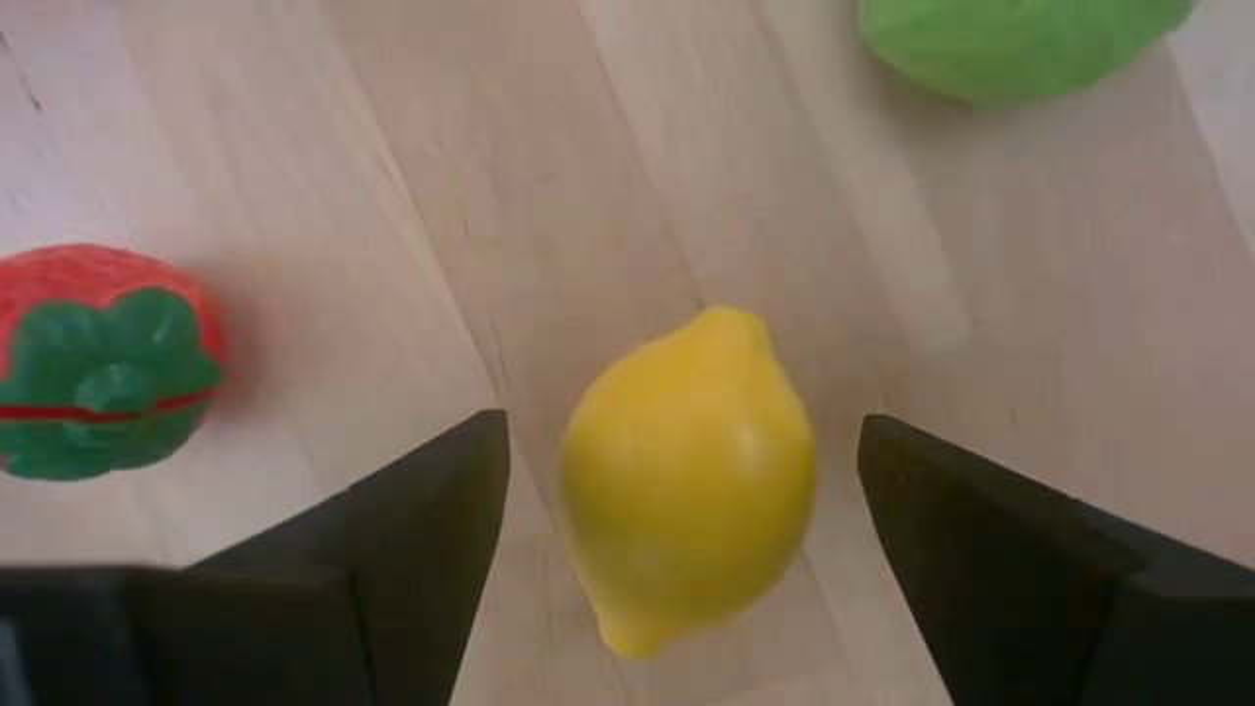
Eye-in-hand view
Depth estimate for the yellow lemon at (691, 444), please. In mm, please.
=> 92mm
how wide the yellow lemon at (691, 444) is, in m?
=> 0.04m
